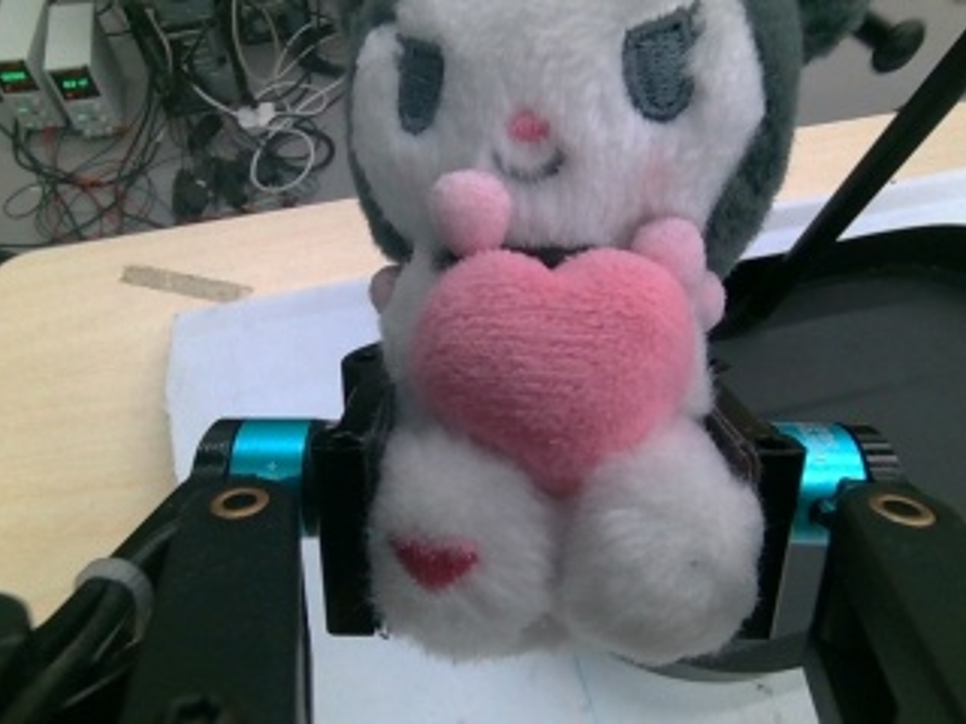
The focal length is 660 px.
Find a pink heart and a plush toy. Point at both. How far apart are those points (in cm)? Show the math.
Pink heart: at (550, 348), depth ≈ 5.2 cm
Plush toy: at (575, 125), depth ≈ 5.9 cm
Offset across the image ≈ 2.1 cm
Depth offset = 5.9 - 5.2 = 0.7 cm
Total distance = √(offset across the image² + depth offset²) = √(2.1² + 0.7²) = 2.2 cm
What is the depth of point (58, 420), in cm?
29.3
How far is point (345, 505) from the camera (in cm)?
8.2
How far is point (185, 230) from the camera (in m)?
0.355
